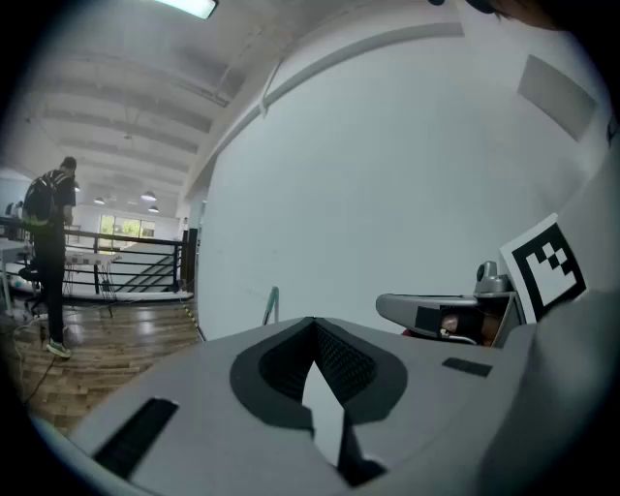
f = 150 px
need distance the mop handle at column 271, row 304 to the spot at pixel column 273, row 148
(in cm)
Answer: About 72.0 cm
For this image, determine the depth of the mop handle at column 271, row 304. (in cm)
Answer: About 49.9 cm
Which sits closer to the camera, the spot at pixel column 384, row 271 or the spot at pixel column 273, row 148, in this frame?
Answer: The spot at pixel column 384, row 271
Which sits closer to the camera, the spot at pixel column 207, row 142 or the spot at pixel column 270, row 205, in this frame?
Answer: The spot at pixel column 270, row 205
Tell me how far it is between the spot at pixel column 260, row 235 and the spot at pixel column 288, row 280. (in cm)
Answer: About 25.5 cm
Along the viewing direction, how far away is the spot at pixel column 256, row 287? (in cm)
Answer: About 60.6 cm
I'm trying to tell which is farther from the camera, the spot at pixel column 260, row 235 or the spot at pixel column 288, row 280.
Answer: The spot at pixel column 260, row 235
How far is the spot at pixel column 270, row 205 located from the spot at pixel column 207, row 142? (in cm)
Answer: About 388.6 cm
